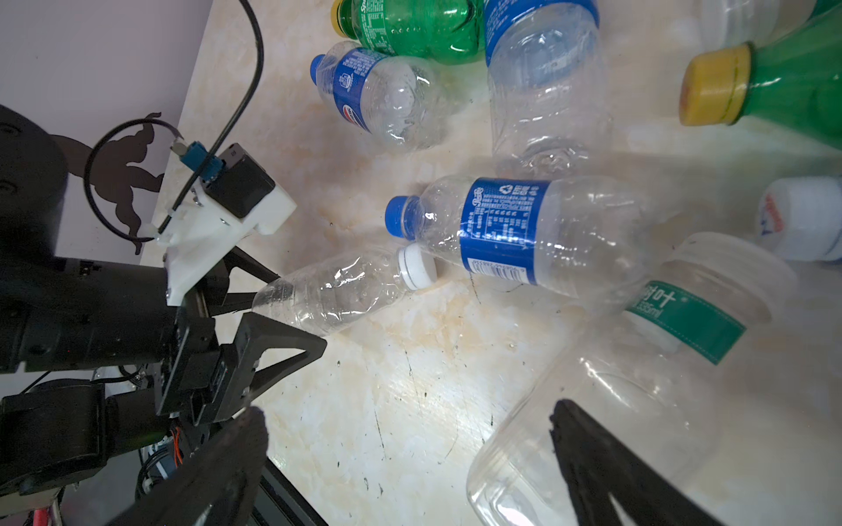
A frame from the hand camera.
Looking at the front of a transparency of this image, is the green Sprite bottle at pixel (x=434, y=30) on the left or right of the yellow cap at pixel (x=715, y=88)? -> Left.
If the gripper traveled in a straight line from the camera to each object, which trip would be longer, the yellow cap at pixel (x=715, y=88) or the green Sprite bottle at pixel (x=434, y=30)? -> The green Sprite bottle.
If a tape measure were stretched from the green Sprite bottle at pixel (x=434, y=30) to the yellow cap at pixel (x=715, y=88), which way would it unroll in the image, right or left? -> Right.
